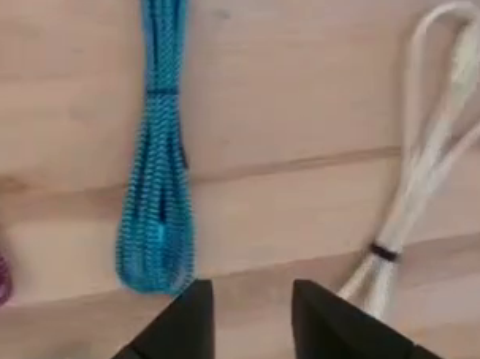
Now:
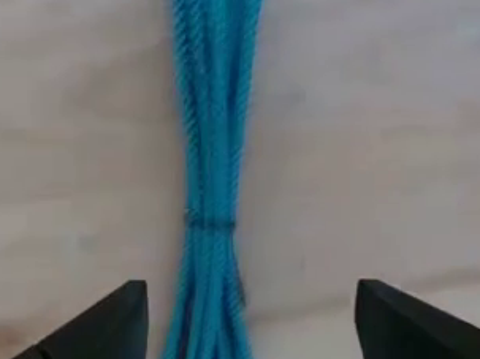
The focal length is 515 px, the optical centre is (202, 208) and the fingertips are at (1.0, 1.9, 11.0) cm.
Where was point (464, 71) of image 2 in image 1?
[338, 1]
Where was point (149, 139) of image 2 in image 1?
[119, 38]
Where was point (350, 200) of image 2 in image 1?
[262, 92]
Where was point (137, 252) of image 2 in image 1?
[107, 121]
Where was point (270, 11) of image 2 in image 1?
out of view
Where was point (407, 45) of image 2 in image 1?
out of view
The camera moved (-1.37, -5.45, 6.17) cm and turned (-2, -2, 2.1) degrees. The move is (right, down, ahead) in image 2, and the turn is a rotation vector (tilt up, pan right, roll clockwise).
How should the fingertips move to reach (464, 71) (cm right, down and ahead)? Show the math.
Same point in image 1: (338, 1)
Lens distortion: small
With the camera's turn undone = (338, 1) rotated by (2, 2, -2.1) degrees = (351, -28)
Parallax in x = 351 - 464 = -113 px
Pixels from centre = 351 - 202 = 149 px
Depth = (focal length * move right - pixels from centre * move ahead) / parallax = (515 * (-1.37) - 149 * 6.17) / (-113) = (-705.55 - 919.33) / (-113) = -1624.88 / (-113) = 14.4 cm
Right of the camera = (x - centre x) * depth / focal length = (464 - 202) * 14.4 / 515 = 7.3 cm
Down from the camera = (y - centre y) * depth / focal length = (71 - 208) * 14.4 / 515 = -3.8 cm
From the fingertips = (right, down, depth) - fingertips = (7.3, -3.8, 14.4) - (1.0, 1.9, 11.0) = (6.3, -5.7, 3.4) cm
Between the fingers? no
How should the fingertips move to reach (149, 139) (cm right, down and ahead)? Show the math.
Same point in image 1: (119, 38)
Lens distortion: small
With the camera's turn undone = (119, 38) rotated by (2, 2, -2.1) degrees = (130, 22)
Parallax in y = 22 - 139 = -117 px
Pixels from centre = 22 - 208 = -186 px
Depth = (focal length * move down - pixels from centre * move ahead) / parallax = (515 * (-5.45) - (-186) * 6.17) / (-117) = (-2806.75 - (-1147.62)) / (-117) = -1659.13 / (-117) = 14.2 cm
Right of the camera = (x - centre x) * depth / focal length = (149 - 202) * 14.2 / 515 = -1.5 cm
Down from the camera = (y - centre y) * depth / focal length = (139 - 208) * 14.2 / 515 = -1.9 cm
From the fingertips = (right, down, depth) - fingertips = (-1.5, -1.9, 14.2) - (1.0, 1.9, 11.0) = (-2.5, -3.8, 3.2) cm
Between the fingers? no
